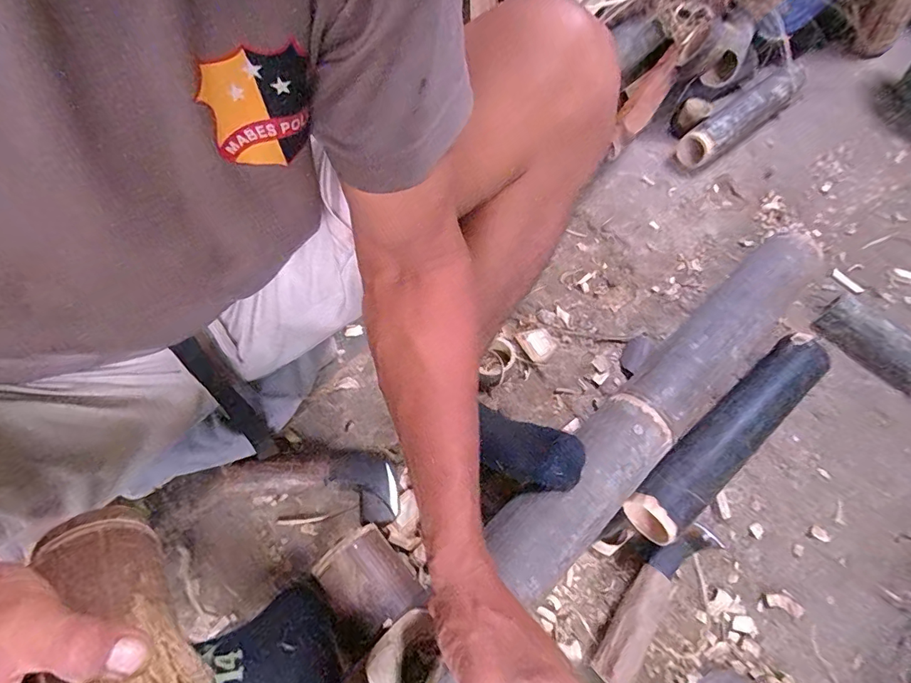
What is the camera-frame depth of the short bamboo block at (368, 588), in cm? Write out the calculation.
Edge pixels: (341, 539), (394, 621)
Real size across the line of sight ≈ 10.7 cm
Size in pixels = √((394 - 341)² + (621 - 539)²) = 98 px
Focal length ≈ 460 px
Depth = focal length × real size / size in pixels = 460 × 10.7 / 98 = 50.2 cm
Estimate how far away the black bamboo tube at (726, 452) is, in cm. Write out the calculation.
Edge pixels: (814, 338), (639, 533)
Real size across the line of sight ≈ 34.4 cm
Size in pixels = √((814 - 639)² + (533 - 338)²) = 262 px
Depth = focal length × real size / size in pixels = 460 × 34.4 / 262 = 60.4 cm
